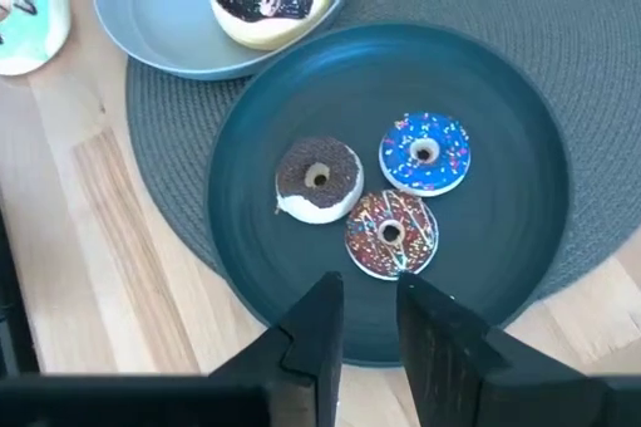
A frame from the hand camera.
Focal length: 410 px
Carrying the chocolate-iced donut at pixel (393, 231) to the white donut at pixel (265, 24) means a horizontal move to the left in the frame.
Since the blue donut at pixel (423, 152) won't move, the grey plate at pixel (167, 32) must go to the right in the image to meet it.
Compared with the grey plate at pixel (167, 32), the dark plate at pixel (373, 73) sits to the right in the photo.
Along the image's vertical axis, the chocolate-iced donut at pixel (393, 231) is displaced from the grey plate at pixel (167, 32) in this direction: down.
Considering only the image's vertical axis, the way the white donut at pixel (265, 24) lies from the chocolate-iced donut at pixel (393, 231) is up.
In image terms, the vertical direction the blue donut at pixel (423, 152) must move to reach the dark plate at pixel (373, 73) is up.
